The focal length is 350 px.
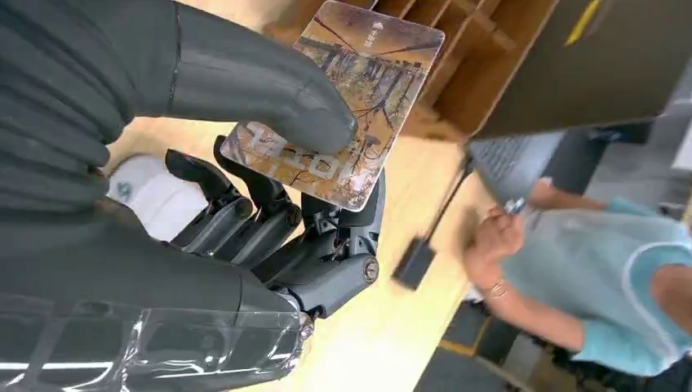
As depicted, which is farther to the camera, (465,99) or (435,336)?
(435,336)

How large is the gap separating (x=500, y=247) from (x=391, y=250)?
0.181 m

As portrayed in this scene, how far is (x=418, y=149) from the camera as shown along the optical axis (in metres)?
0.447

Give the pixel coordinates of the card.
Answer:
[377,90]

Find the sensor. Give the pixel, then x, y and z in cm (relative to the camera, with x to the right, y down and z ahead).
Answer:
[155,200], at (-14.4, 0.1, 26.4)

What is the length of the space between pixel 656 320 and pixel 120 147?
934mm

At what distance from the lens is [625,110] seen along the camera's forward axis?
1.006 ft

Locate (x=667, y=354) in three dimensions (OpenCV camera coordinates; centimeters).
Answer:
(61.2, 29.6, 66.8)

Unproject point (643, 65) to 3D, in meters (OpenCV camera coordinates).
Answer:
(0.267, -0.120, 0.314)

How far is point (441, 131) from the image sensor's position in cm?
32.0

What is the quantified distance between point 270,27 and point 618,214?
2.888 feet

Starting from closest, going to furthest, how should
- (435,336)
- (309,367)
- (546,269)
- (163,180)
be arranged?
(163,180) → (309,367) → (435,336) → (546,269)

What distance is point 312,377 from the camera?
0.437m

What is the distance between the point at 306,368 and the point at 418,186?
0.269 meters

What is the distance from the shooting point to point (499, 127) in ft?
1.396

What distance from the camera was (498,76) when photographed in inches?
12.52

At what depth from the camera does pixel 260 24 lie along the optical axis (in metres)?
0.310

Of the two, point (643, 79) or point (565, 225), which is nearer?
point (643, 79)

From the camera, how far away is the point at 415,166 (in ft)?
1.489
